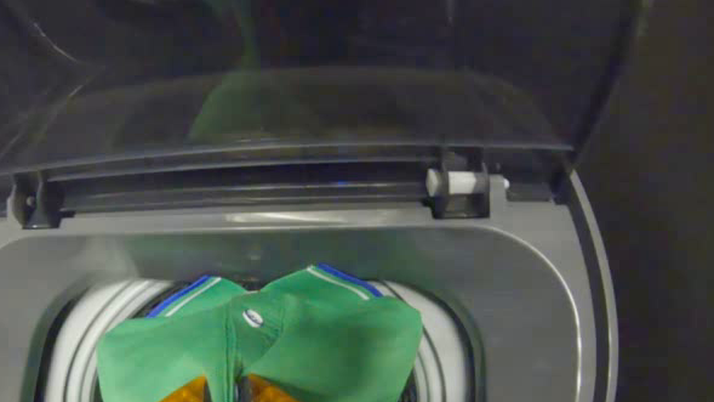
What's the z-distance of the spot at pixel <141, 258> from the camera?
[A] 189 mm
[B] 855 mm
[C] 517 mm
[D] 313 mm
A
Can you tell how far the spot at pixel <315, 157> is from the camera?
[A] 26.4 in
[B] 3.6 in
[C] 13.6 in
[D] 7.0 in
D
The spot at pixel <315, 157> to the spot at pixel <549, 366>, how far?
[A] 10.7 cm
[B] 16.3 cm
B
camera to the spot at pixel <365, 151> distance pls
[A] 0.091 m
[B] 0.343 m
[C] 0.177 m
C
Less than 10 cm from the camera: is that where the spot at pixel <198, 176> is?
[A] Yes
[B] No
B
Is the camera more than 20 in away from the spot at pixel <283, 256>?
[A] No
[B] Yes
A
